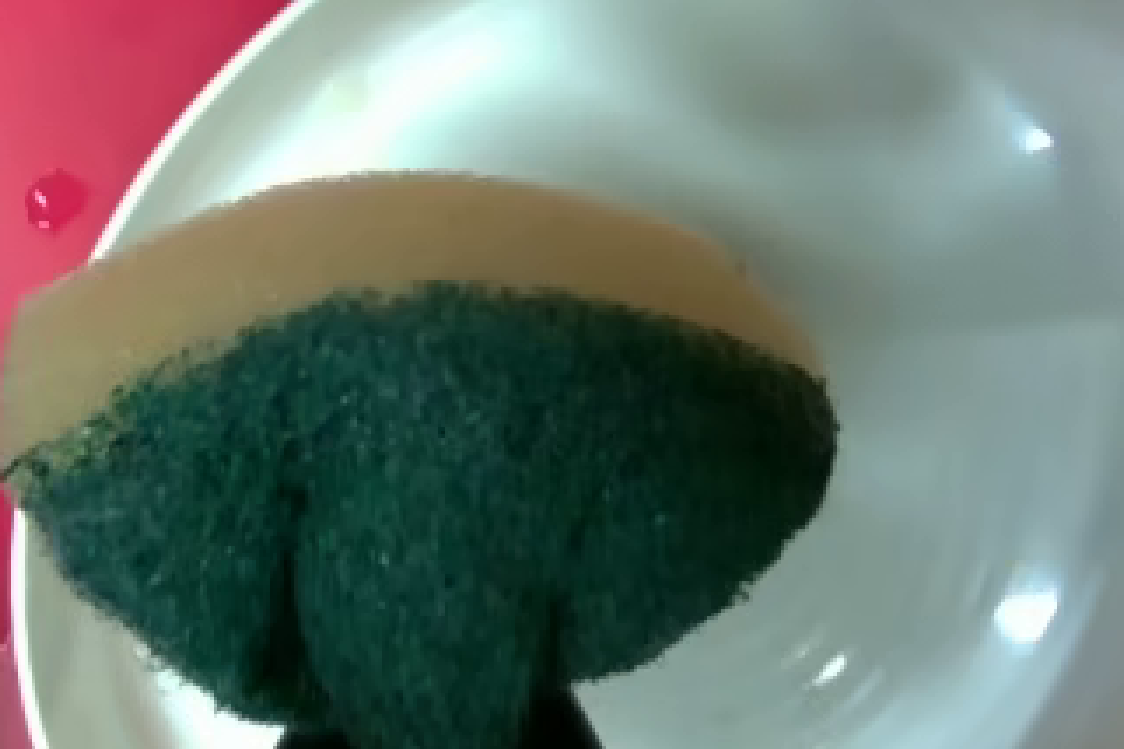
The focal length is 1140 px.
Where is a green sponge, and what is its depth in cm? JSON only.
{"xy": [411, 505], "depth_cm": 7.1}
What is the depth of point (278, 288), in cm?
7.2
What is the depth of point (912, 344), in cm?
16.9
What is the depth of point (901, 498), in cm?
17.3
